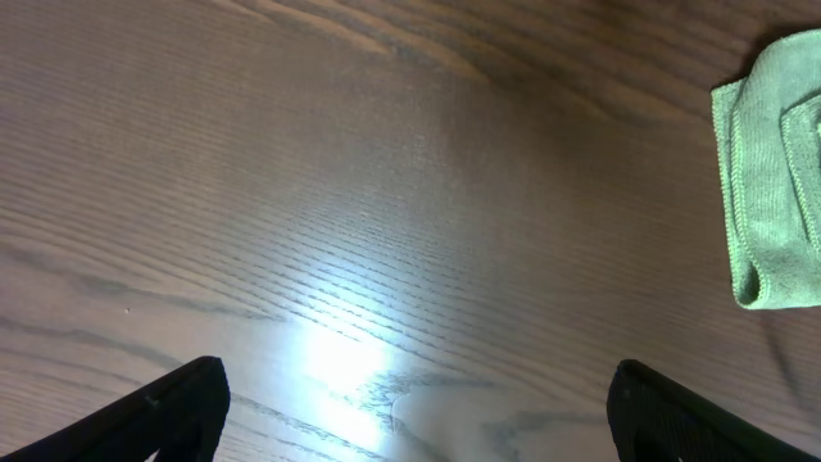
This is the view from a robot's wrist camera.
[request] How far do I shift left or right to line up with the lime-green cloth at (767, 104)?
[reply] right: 19.7 centimetres
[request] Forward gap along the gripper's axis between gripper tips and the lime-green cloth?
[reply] approx. 16.6 centimetres
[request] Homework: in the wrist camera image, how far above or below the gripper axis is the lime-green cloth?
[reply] up: 3.5 centimetres
